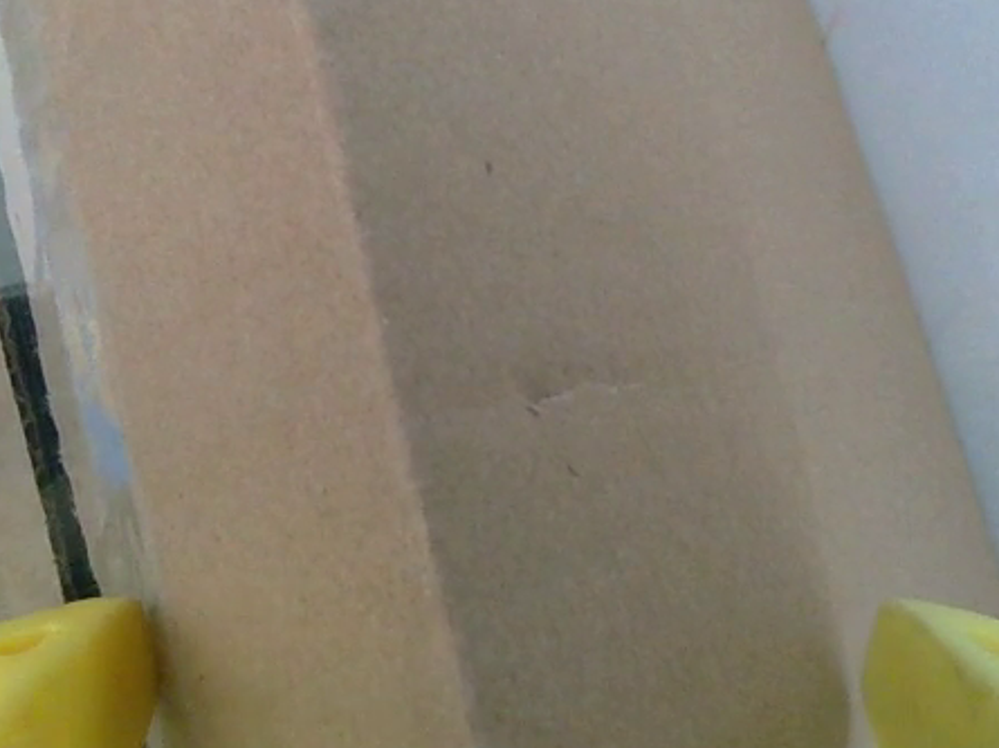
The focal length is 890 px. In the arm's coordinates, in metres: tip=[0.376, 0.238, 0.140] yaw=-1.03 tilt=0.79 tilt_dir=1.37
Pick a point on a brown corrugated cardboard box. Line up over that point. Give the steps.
Brown corrugated cardboard box: at (542, 445)
Where the gripper would land: (508, 648)
Offset right in the image ≈ 0.017 m
Offset up in the image ≈ 0.024 m
Image right, in the arm's axes = (cos(yaw), sin(yaw)) = (cos(-1.03), sin(-1.03)) = (0.515, -0.857)
Image up, in the arm's axes = (-sin(yaw), cos(yaw)) = (0.857, 0.515)
Move = offset right · image right + offset up · image up = 0.017 · (0.515, -0.857) + 0.024 · (0.857, 0.515) = (0.029, -0.002) m
Goal = tip + move = (0.376, 0.238) + (0.029, -0.002) = (0.405, 0.236) m
Length of the move = √(0.029² + (-0.002)²) = 0.029 m
Already lined up (within 0.02 m)? 0.029 ≥ 0.02, so no
